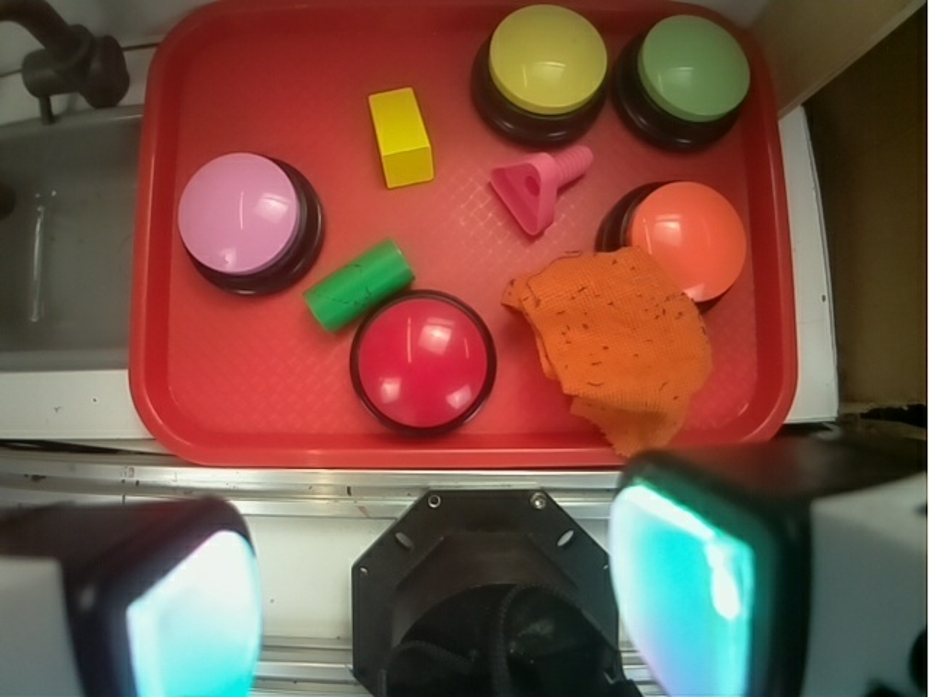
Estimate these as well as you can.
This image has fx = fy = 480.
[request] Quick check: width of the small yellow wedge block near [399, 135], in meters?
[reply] 0.03 m
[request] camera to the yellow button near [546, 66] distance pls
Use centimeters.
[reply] 27 cm
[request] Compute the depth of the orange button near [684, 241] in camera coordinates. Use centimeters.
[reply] 27 cm
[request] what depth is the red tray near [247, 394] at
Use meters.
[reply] 0.30 m
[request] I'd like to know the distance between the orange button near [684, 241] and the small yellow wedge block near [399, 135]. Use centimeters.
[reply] 18 cm
